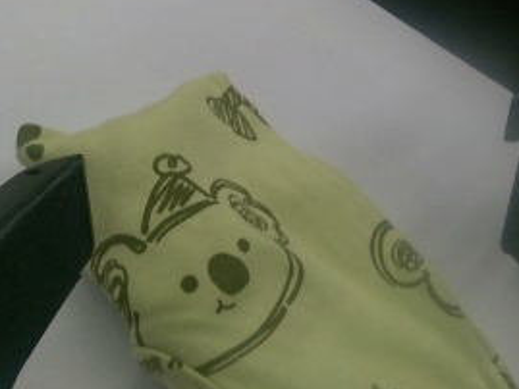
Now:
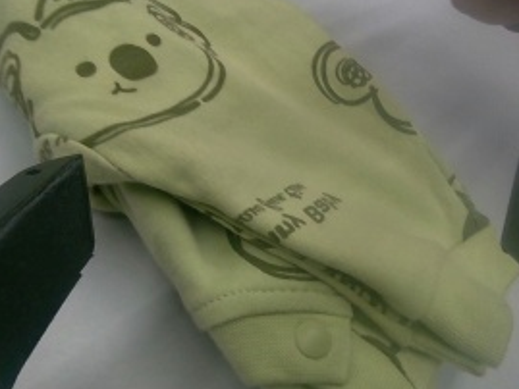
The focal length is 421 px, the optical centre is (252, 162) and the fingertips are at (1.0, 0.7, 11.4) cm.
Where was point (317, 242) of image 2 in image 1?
out of view
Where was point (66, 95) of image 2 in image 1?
[175, 313]
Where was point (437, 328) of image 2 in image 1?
out of view
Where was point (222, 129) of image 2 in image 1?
[309, 335]
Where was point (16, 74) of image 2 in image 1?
[123, 285]
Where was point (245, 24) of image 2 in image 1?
[308, 200]
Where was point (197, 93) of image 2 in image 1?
[282, 296]
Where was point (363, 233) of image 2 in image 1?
out of view
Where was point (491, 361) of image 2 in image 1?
out of view
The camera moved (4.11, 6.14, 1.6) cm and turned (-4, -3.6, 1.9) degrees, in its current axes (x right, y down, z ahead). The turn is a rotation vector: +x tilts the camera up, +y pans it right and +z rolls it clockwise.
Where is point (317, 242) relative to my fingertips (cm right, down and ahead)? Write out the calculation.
In image 1: out of view, so can't triangulate
Depth by eye: about 11.6 cm
Right of the camera = (x - centre x) * depth / focal length = (317 - 252) * 11.6 / 421 = 1.8 cm
Down from the camera = (y - centre y) * depth / focal length = (242 - 162) * 11.6 / 421 = 2.2 cm
Offset = (right, down, depth) - fingertips = (1.8, 2.2, 11.6) - (1.0, 0.7, 11.4) = (0.8, 1.5, 0.2) cm
Is that point where the fingertips would close? maybe
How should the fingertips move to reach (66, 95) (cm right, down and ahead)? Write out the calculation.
In image 1: (175, 313)
Lens distortion: small
With the camera's turn undone = (175, 313) rotated by (4, 3.6, -1.9) degrees = (208, 281)
Shift in y = 281 - 95 = 186 px
Pixels from centre = 281 - 162 = 119 px
Depth = (focal length * move down - pixels from centre * move ahead) / shift = (421 * 6.14 - 119 * 1.6) / 186 = (2584.94 - 190.4) / 186 = 2394.54 / 186 = 12.9 cm
Right of the camera = (x - centre x) * depth / focal length = (66 - 252) * 12.9 / 421 = -5.7 cm
Down from the camera = (y - centre y) * depth / focal length = (95 - 162) * 12.9 / 421 = -2.1 cm
Offset = (right, down, depth) - fingertips = (-5.7, -2.1, 12.9) - (1.0, 0.7, 11.4) = (-6.7, -2.8, 1.5) cm
Is that point where the fingertips would close? no
